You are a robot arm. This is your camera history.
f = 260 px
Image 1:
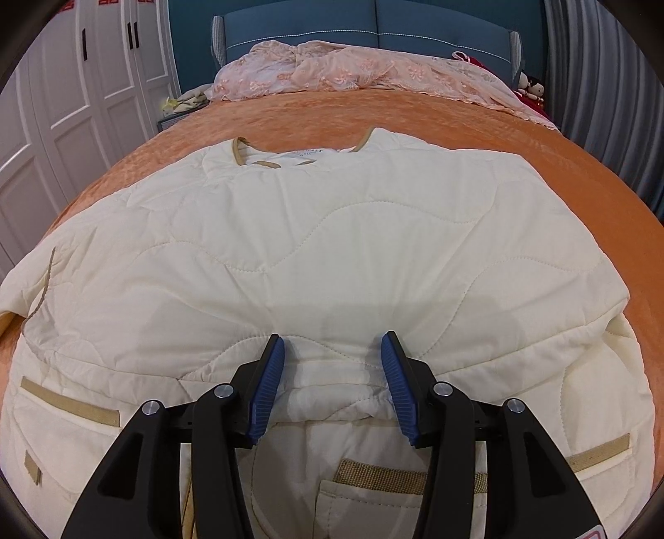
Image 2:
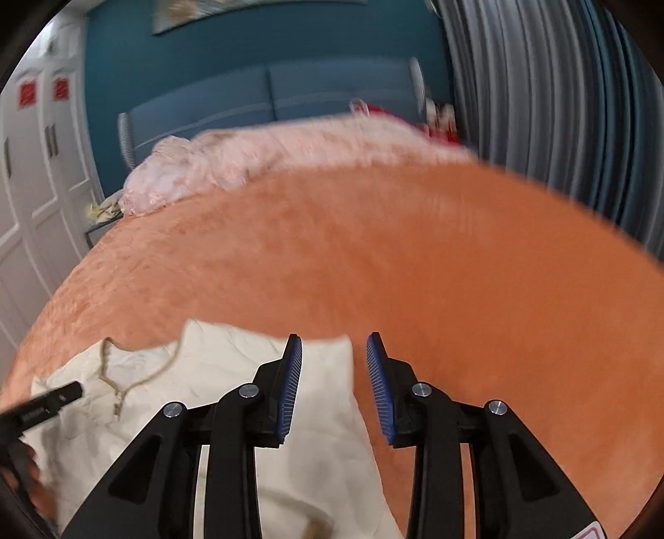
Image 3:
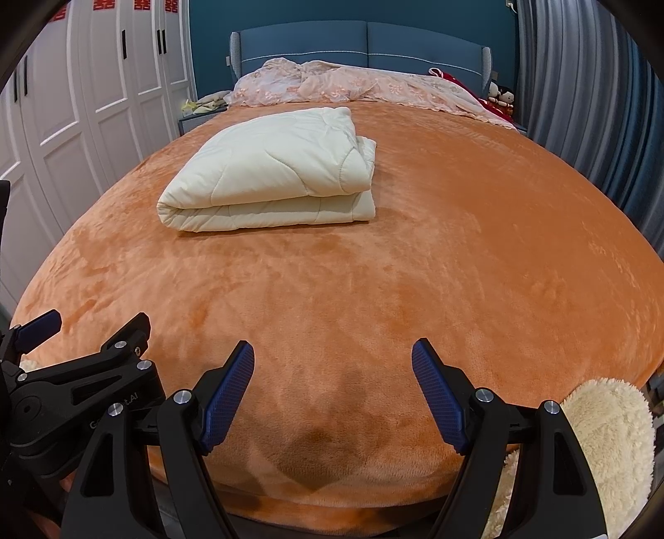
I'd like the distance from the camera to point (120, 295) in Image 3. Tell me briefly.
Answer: 213 mm or so.
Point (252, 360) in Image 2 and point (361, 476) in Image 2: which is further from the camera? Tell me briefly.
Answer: Point (252, 360) in Image 2, I'd say.
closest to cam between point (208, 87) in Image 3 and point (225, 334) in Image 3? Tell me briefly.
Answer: Point (225, 334) in Image 3, I think.
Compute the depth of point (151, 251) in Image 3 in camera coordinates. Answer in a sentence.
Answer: It's 264 mm away.
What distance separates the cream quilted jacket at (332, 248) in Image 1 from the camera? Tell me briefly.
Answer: 150 mm.
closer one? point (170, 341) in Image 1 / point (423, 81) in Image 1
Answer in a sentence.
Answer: Point (170, 341) in Image 1 is nearer the lens.
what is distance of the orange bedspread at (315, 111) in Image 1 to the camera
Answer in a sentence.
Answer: I'd estimate 529 mm.
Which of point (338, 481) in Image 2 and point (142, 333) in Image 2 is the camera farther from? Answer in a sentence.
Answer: That's point (142, 333) in Image 2.
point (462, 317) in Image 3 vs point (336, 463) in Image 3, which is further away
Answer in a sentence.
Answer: Point (462, 317) in Image 3 is the farther one.
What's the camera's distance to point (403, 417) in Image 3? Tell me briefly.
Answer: 133 mm from the camera.
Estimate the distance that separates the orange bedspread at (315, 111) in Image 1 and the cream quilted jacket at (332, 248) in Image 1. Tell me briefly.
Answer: About 543 mm, straight-line.
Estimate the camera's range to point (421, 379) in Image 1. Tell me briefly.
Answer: Looks like 83 mm.
